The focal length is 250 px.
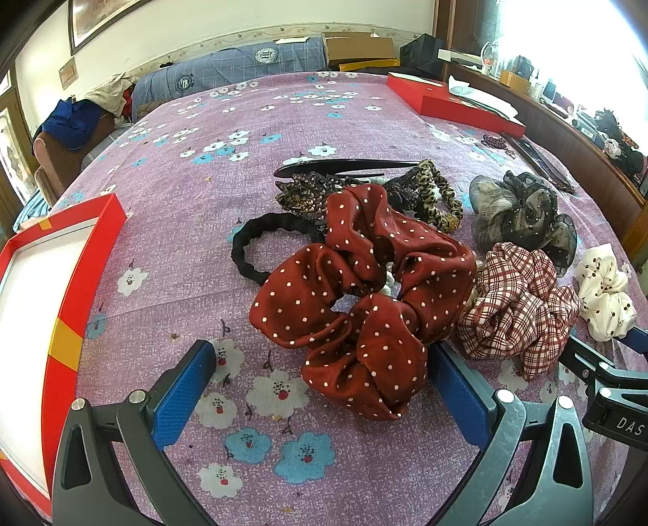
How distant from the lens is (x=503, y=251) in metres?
0.113

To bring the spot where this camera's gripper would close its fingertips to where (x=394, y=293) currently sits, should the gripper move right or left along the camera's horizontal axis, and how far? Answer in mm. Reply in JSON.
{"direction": "right", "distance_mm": 39}

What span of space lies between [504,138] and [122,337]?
0.553 meters

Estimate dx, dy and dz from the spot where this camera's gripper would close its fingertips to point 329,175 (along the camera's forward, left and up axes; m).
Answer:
(0.012, -0.005, 0.092)

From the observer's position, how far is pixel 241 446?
84 millimetres

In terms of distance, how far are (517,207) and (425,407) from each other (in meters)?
0.144

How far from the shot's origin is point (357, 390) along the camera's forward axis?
3.08 inches

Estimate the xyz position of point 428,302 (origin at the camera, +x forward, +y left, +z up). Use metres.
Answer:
(0.091, -0.042, -0.013)

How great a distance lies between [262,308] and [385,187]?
0.095m

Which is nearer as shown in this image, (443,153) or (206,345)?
(206,345)

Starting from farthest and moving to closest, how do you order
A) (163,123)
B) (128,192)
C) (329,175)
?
(163,123) → (128,192) → (329,175)

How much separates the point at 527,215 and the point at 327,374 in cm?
15.4

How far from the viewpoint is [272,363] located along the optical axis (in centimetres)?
10.9

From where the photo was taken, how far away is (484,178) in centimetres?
16.0

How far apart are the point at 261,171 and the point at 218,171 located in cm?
4.5

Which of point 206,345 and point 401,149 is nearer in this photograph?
point 206,345

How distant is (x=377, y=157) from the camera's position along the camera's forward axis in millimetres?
219

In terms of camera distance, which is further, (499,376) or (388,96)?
(388,96)

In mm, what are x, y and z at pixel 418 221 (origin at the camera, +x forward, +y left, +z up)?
(108, -45, 23)

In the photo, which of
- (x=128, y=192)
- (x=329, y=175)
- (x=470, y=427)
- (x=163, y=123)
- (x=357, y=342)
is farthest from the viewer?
(x=163, y=123)

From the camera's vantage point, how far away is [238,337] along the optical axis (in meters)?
0.116

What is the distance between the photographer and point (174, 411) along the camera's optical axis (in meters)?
0.067

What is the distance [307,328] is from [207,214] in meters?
0.129

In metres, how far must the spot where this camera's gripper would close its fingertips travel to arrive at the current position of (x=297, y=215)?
0.075

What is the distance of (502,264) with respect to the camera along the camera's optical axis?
10.6 cm

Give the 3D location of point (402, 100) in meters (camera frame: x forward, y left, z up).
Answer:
(0.363, -0.147, 0.313)

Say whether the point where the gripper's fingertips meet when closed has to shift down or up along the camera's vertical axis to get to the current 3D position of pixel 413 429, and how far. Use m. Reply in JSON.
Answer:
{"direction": "down", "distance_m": 0.036}
